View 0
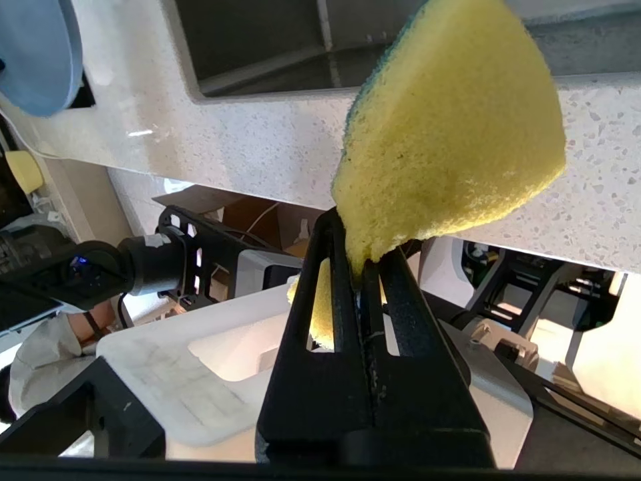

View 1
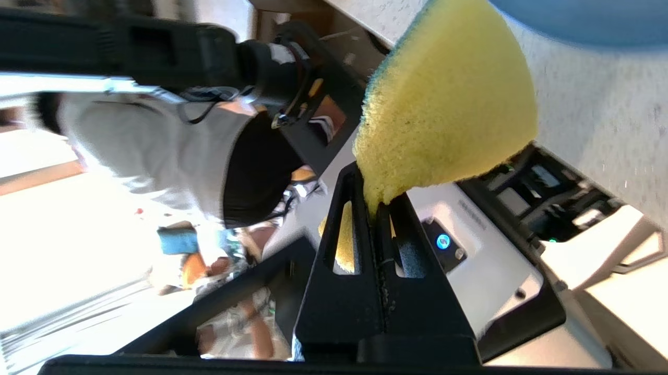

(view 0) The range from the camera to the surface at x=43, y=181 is 1185 millimetres.
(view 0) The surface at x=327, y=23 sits 562 millimetres from the camera.
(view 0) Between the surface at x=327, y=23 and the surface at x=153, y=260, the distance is 398 millimetres.
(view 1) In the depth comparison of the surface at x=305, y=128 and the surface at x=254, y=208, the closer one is the surface at x=305, y=128.
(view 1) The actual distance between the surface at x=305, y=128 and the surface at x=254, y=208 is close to 628 millimetres.
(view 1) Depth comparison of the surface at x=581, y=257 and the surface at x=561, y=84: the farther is the surface at x=581, y=257.
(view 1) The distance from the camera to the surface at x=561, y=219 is 998 millimetres.
